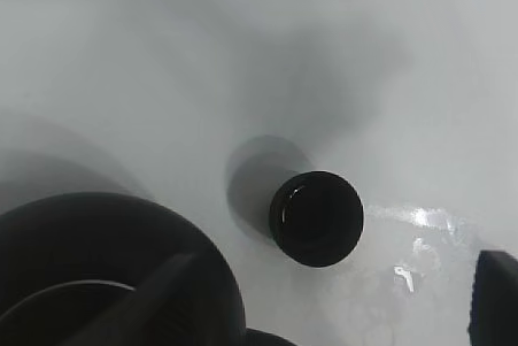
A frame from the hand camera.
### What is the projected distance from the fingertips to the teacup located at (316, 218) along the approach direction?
170 millimetres

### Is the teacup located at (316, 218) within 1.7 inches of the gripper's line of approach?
no

